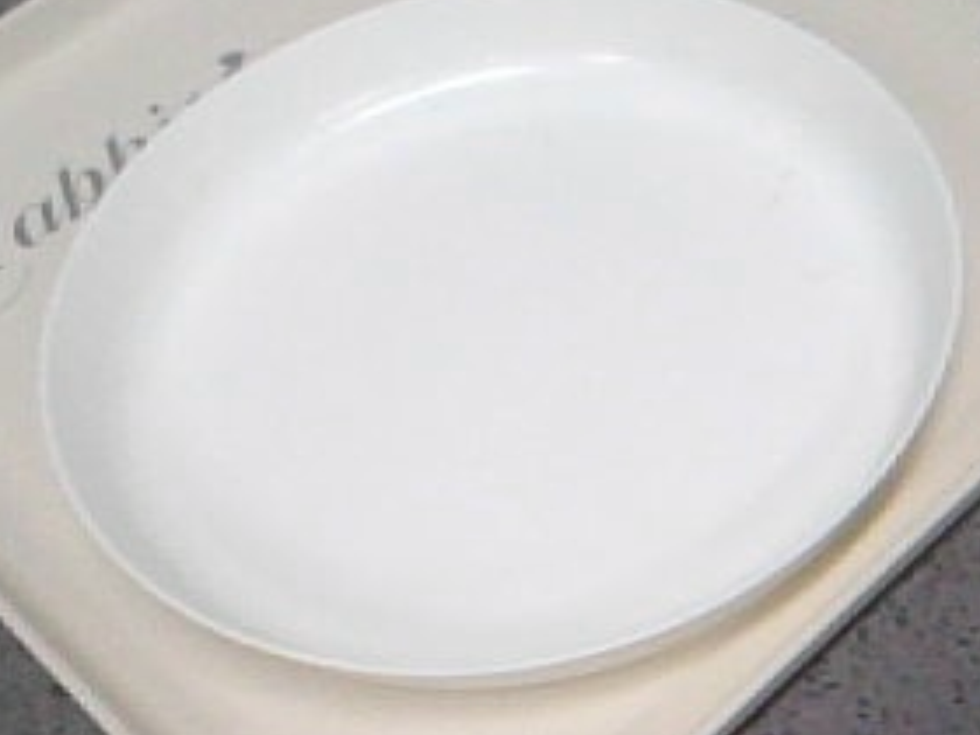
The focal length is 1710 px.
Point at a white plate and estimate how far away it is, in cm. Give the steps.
Location: (509, 327)
Opposite edges: (51, 427), (958, 233)
Span in the image = √((958 - 51)² + (427 - 233)²) = 928 px
Real span ≈ 18.3 cm
Distance = focal length × real span / span in the image = 1710 × 18.3 / 928 = 33.7 cm
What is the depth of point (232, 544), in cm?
33.5
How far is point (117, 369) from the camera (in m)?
0.35
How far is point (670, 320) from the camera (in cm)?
35.7
